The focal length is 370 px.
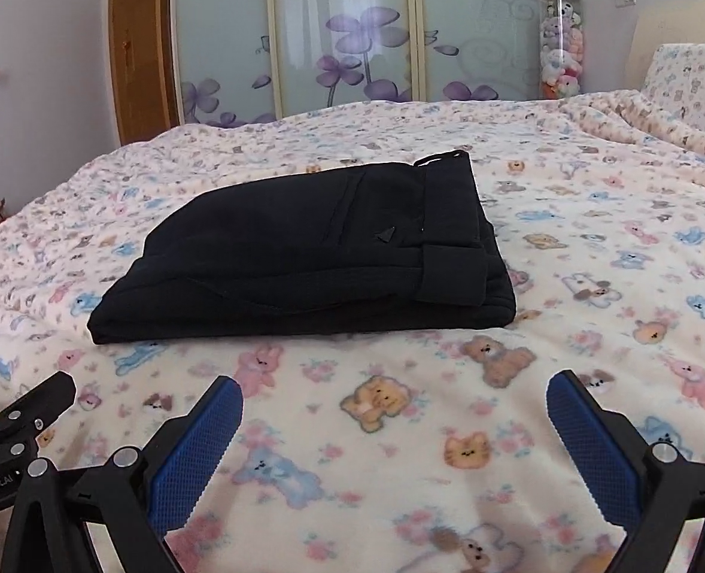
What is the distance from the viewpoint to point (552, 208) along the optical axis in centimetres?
35.6

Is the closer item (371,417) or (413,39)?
(371,417)

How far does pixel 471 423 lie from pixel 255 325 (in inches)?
5.63

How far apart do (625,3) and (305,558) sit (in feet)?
6.60

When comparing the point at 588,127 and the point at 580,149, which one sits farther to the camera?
the point at 588,127

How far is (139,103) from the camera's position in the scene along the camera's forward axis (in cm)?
258.5

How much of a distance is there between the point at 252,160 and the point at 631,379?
2.537 ft

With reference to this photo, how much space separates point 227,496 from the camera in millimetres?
133

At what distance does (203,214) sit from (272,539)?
0.30 m

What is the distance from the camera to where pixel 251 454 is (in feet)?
0.51

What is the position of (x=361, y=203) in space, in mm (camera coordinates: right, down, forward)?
(7, -71, 314)

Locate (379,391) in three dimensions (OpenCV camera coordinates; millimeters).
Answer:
(14, 56, 190)

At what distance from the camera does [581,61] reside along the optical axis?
144.6 cm

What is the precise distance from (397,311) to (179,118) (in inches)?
101.17

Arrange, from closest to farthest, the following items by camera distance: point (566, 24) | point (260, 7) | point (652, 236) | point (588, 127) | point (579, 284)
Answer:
1. point (579, 284)
2. point (652, 236)
3. point (588, 127)
4. point (566, 24)
5. point (260, 7)

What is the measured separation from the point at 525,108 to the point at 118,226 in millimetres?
1034

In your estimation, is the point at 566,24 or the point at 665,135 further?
the point at 566,24

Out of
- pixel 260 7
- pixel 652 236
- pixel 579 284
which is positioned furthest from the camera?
pixel 260 7

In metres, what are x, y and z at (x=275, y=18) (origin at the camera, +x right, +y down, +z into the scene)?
(-0.521, -1.600, 1.773)

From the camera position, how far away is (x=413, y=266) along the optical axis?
0.22m

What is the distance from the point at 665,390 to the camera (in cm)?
13.0

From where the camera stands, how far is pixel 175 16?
1765 millimetres

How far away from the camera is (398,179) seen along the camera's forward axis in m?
0.32
